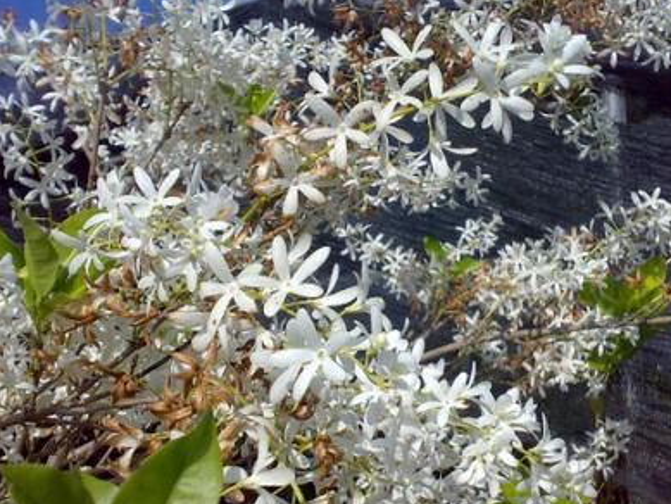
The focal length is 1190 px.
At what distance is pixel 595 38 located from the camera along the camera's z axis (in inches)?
70.6

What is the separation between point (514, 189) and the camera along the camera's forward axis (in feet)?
8.91

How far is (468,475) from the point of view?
752mm

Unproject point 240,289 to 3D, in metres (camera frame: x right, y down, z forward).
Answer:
(-0.06, 0.02, 0.71)

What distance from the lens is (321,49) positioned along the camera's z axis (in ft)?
5.22

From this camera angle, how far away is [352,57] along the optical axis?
141cm

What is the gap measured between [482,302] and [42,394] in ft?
3.76

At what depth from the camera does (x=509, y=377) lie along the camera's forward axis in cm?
216

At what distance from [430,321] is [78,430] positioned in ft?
3.67

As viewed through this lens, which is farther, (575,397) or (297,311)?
(575,397)

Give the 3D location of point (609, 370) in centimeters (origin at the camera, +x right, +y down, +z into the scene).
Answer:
(48, 21, 207)

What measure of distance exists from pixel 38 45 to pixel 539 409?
1526 millimetres

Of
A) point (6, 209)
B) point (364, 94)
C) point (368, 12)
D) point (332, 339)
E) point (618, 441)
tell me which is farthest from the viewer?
point (6, 209)

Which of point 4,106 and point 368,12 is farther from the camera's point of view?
point 368,12

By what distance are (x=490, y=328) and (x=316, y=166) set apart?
44.6 inches

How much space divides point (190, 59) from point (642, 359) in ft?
4.88

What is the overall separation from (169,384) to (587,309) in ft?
4.01

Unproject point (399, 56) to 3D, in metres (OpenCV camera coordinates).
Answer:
(0.04, -0.13, 0.82)

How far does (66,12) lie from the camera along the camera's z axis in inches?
53.2

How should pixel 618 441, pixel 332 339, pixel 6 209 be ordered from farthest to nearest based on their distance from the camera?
pixel 6 209 > pixel 618 441 > pixel 332 339

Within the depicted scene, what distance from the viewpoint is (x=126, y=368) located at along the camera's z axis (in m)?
0.86

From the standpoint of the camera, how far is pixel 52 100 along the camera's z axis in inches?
57.2

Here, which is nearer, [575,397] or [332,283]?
[332,283]
